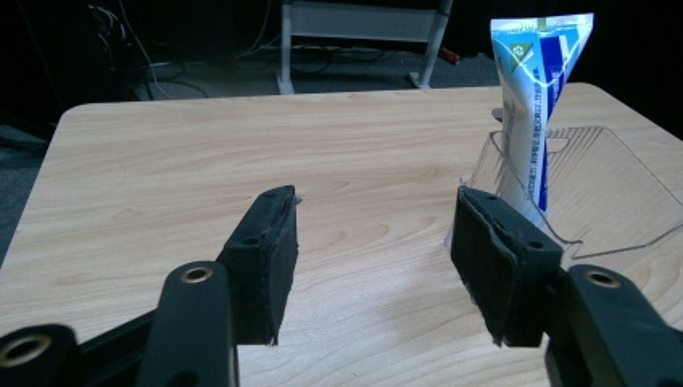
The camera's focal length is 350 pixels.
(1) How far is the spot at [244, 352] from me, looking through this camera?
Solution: That's 0.230 metres.
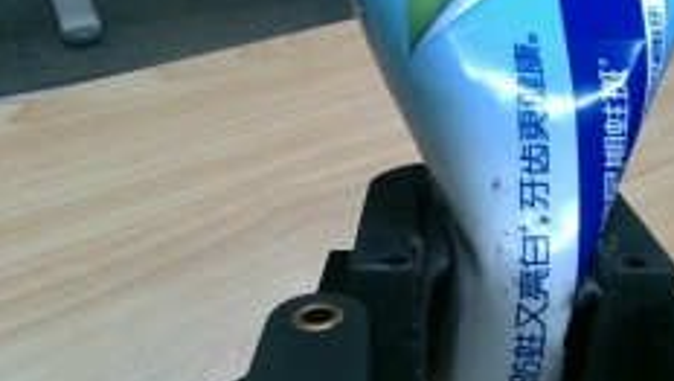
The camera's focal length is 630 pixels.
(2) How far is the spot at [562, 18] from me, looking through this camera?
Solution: That's 0.070 metres.
